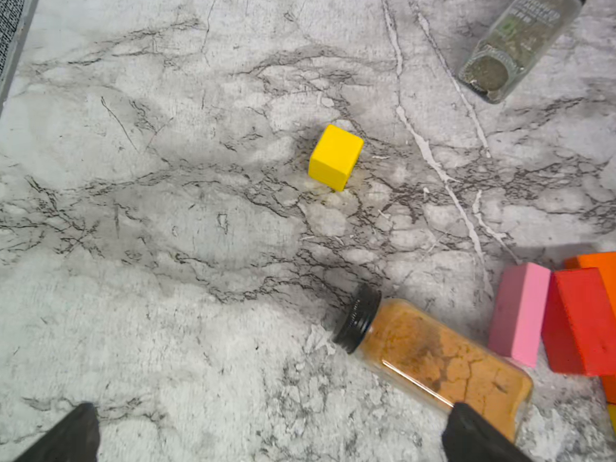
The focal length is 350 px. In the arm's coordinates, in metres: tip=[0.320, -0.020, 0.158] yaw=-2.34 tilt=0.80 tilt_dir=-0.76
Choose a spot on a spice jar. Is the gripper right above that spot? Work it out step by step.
Spice jar: at (413, 350)
Spot straight below the gripper: (267, 378)
Offset right in the picture: about 0.082 m
Offset up in the picture: about 0.016 m
Picture right, in the arm's axes = (cos(yaw), sin(yaw)) = (cos(-2.34), sin(-2.34)) = (-0.696, -0.718)
Picture up, in the arm's axes = (-sin(yaw), cos(yaw)) = (0.718, -0.696)
Move = offset right * picture right + offset up * picture up = 0.082 * (-0.696, -0.718) + 0.016 * (0.718, -0.696) = (-0.046, -0.070) m
Target = tip + move = (0.320, -0.020) + (-0.046, -0.070) = (0.274, -0.090) m
Distance to move = sqrt((-0.046)^2 + (-0.070)^2) = 0.084 m
Lined up (within 0.02 m)? 0.084 >= 0.02, so no
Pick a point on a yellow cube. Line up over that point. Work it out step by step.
Yellow cube: at (339, 147)
Spot straight below the gripper: (267, 378)
Offset right in the picture: about 0.053 m
Offset up in the picture: about 0.144 m
Picture right, in the arm's axes = (cos(yaw), sin(yaw)) = (cos(-2.34), sin(-2.34)) = (-0.696, -0.718)
Picture up, in the arm's axes = (-sin(yaw), cos(yaw)) = (0.718, -0.696)
Move = offset right * picture right + offset up * picture up = 0.053 * (-0.696, -0.718) + 0.144 * (0.718, -0.696) = (0.067, -0.138) m
Target = tip + move = (0.320, -0.020) + (0.067, -0.138) = (0.387, -0.158) m
Distance to move = sqrt(0.067^2 + (-0.138)^2) = 0.153 m
Lined up already (within 0.02 m)? 0.153 >= 0.02, so no
